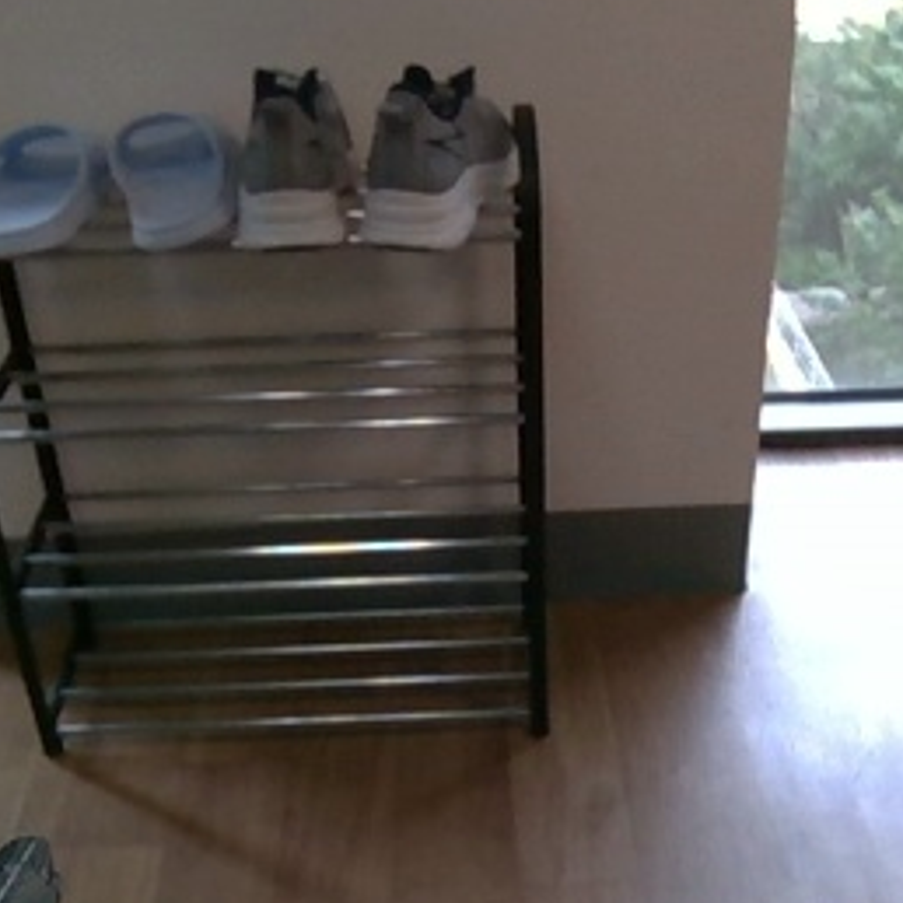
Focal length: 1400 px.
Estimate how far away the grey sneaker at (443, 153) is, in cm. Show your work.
Real size ≈ 13.8 cm
Opposite edges: (437, 245), (448, 77)
Size in pixels = √((448 − 437)² + (245 − 77)²) = 168 px
Distance = focal length × real size / size in pixels = 1400 × 13.8 / 168 = 115.0 cm
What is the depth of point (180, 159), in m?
1.131
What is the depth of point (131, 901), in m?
1.112
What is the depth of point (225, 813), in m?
1.198
